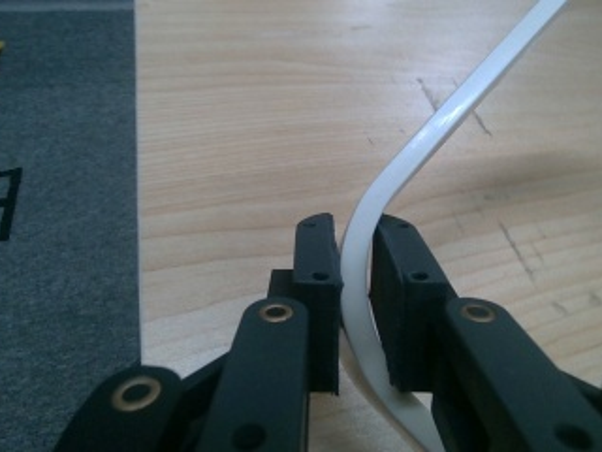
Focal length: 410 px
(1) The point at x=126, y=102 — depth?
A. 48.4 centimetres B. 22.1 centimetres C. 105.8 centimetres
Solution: C
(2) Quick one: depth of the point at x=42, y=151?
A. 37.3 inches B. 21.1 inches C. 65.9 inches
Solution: A
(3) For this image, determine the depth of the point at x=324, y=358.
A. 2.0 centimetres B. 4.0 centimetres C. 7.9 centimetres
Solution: C
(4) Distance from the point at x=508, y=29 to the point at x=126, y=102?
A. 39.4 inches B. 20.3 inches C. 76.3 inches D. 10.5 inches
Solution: A
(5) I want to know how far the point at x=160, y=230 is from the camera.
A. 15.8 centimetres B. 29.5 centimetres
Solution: A
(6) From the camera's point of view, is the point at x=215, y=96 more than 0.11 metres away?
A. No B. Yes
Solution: B
